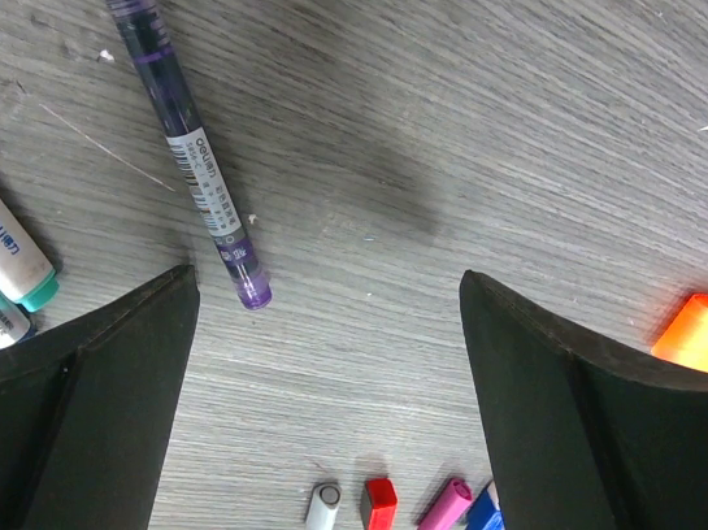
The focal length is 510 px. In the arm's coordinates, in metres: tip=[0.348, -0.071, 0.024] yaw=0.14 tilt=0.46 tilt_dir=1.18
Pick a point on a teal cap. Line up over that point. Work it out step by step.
Teal cap: at (42, 295)
Going straight down, the gripper lands at: (320, 260)
Error right in the image ≈ -0.077 m
Error up in the image ≈ 0.004 m
Image right, in the arm's axes = (cos(yaw), sin(yaw)) = (cos(0.14), sin(0.14)) = (0.990, 0.140)
Image up, in the arm's axes = (-sin(yaw), cos(yaw)) = (-0.140, 0.990)
Move = error right × image right + error up × image up = -0.077 × (0.990, 0.140) + 0.004 × (-0.140, 0.990) = (-0.077, -0.007) m
New position = tip + move = (0.348, -0.071) + (-0.077, -0.007) = (0.271, -0.078) m
Distance to move = √((-0.077)² + (-0.007)²) = 0.077 m
Already lined up (within 0.02 m)? 0.077 ≥ 0.02, so no
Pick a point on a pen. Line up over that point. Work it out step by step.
Pen: at (4, 325)
Going straight down, the gripper lands at: (320, 260)
Error right in the image ≈ -0.089 m
Error up in the image ≈ -0.005 m
Image right, in the arm's axes = (cos(yaw), sin(yaw)) = (cos(0.14), sin(0.14)) = (0.990, 0.140)
Image up, in the arm's axes = (-sin(yaw), cos(yaw)) = (-0.140, 0.990)
Move = error right × image right + error up × image up = -0.089 × (0.990, 0.140) + (-0.005) × (-0.140, 0.990) = (-0.087, -0.017) m
New position = tip + move = (0.348, -0.071) + (-0.087, -0.017) = (0.261, -0.088) m
Distance to move = √((-0.087)² + (-0.017)²) = 0.089 m
Already lined up (within 0.02 m)? 0.089 ≥ 0.02, so no
